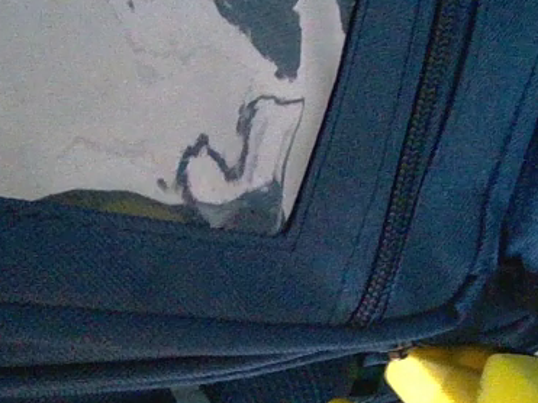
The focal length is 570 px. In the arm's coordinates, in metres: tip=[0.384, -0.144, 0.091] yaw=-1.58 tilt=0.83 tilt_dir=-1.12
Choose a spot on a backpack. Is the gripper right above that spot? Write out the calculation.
Backpack: at (110, 292)
Spot straight below the gripper: (128, 335)
Error right in the picture ≈ -0.002 m
Error up in the picture ≈ 0.009 m
Picture right, in the arm's axes = (cos(yaw), sin(yaw)) = (cos(-1.58), sin(-1.58)) = (-0.009, -1.000)
Picture up, in the arm's axes = (-sin(yaw), cos(yaw)) = (1.000, -0.009)
Move = error right * picture right + error up * picture up = -0.002 * (-0.009, -1.000) + 0.009 * (1.000, -0.009) = (0.009, 0.002) m
Goal = tip + move = (0.384, -0.144) + (0.009, 0.002) = (0.393, -0.142) m
Length of the move = sqrt(0.009^2 + 0.002^2) = 0.009 m
Lined up (within 0.02 m)? 0.009 < 0.02, so yes
